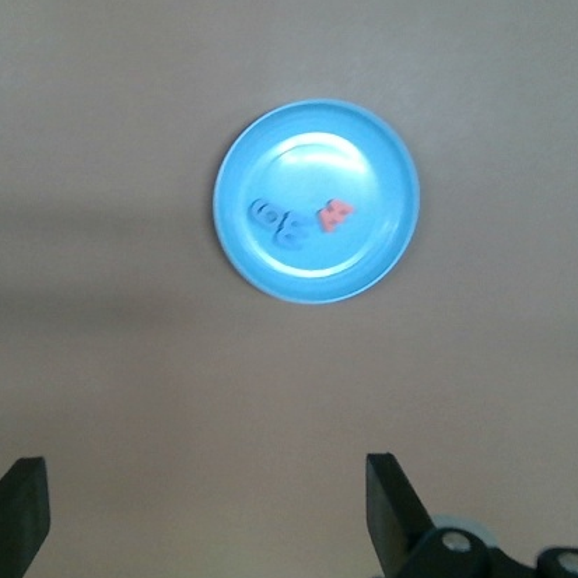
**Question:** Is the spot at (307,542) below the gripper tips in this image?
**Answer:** Yes.

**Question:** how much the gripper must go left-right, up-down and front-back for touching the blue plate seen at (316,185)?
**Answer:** Right by 8.7 cm, up by 9.5 cm and forward by 38.5 cm.

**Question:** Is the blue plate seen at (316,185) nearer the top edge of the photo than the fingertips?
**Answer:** Yes.

